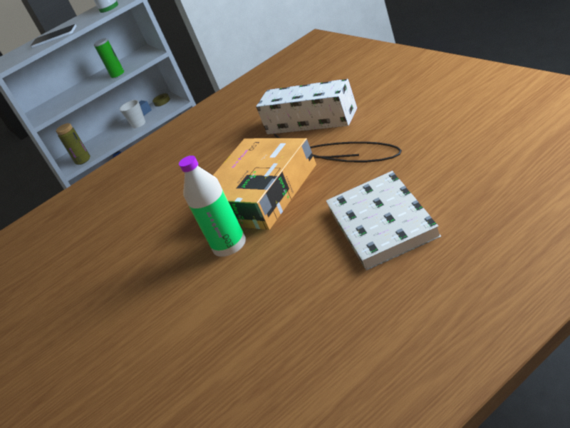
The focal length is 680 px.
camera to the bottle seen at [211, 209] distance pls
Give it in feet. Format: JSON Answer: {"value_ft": 3.9}
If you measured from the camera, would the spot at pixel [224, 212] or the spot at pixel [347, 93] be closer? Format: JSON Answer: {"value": "spot at pixel [224, 212]"}
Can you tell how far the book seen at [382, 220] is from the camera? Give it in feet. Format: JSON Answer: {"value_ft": 3.7}
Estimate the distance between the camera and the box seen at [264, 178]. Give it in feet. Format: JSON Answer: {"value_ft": 4.2}
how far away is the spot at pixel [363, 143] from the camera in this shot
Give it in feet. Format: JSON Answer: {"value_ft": 4.5}
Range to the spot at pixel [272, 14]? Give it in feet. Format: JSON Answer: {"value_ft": 8.3}
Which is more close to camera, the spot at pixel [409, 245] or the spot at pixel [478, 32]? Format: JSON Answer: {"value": "spot at pixel [409, 245]"}
